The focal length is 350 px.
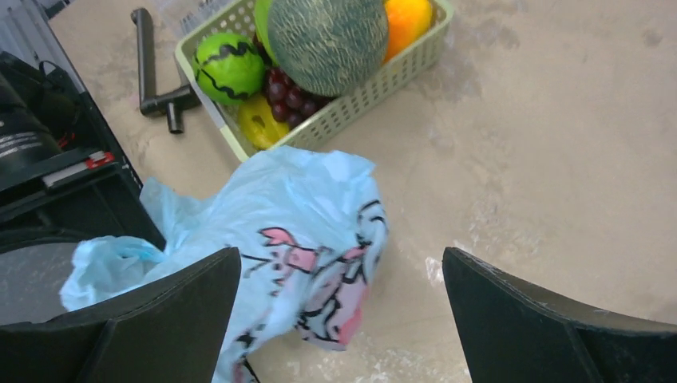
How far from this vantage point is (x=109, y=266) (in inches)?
9.86

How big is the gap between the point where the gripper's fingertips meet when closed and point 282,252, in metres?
0.114

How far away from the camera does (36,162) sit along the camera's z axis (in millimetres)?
263

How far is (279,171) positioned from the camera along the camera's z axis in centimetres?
29.4

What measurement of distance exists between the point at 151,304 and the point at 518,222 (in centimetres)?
40.2

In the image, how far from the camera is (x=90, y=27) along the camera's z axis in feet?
1.961

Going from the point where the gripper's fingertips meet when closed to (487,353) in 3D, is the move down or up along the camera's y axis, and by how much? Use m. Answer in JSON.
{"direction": "down", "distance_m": 0.021}

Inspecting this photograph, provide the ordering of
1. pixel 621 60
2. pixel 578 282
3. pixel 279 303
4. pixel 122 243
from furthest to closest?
pixel 621 60
pixel 578 282
pixel 122 243
pixel 279 303

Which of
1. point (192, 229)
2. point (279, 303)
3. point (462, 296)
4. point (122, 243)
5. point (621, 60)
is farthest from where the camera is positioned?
point (621, 60)

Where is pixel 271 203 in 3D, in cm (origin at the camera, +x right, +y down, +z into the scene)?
(-5.8, 0.6, 27.6)

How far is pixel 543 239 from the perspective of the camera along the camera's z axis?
1.281 feet

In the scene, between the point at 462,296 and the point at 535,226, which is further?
the point at 535,226

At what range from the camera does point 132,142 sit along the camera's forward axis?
526 mm

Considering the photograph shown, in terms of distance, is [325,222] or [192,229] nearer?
[325,222]

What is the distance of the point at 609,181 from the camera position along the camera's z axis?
391 millimetres

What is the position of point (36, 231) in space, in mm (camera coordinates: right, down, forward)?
(-228, 26, 253)

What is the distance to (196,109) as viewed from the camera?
516mm

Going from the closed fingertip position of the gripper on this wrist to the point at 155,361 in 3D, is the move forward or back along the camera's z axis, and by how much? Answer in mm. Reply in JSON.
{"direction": "back", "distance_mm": 66}

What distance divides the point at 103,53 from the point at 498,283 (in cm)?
71.0

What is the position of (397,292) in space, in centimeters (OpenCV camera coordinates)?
(6.2, 11.3, 40.7)

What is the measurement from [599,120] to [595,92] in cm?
3.7

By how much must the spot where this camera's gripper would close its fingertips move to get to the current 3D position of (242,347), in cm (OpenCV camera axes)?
(-6.6, 7.4, 8.0)

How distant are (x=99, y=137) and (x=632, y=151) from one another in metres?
0.724

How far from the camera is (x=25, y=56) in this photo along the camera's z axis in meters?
0.603

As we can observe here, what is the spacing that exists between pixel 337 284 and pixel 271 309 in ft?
0.164

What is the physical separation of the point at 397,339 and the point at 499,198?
20.3cm
